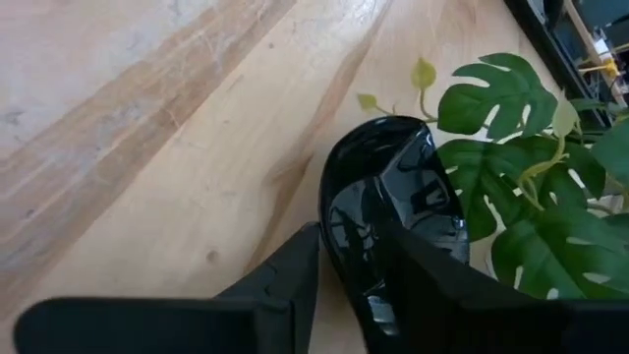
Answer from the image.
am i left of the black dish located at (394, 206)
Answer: yes
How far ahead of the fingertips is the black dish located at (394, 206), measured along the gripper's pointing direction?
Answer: 0.007 m
